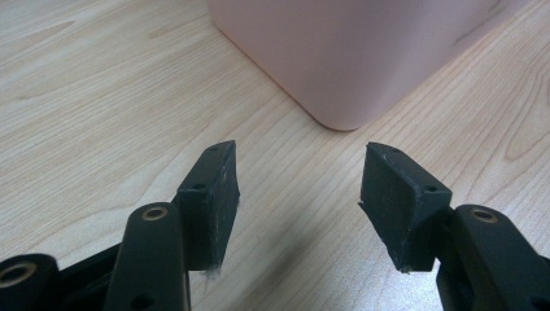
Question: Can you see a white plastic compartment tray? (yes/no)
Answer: No

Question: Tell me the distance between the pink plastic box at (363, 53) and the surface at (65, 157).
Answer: Approximately 164 millimeters

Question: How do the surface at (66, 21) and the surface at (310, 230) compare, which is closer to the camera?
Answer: The surface at (310, 230)

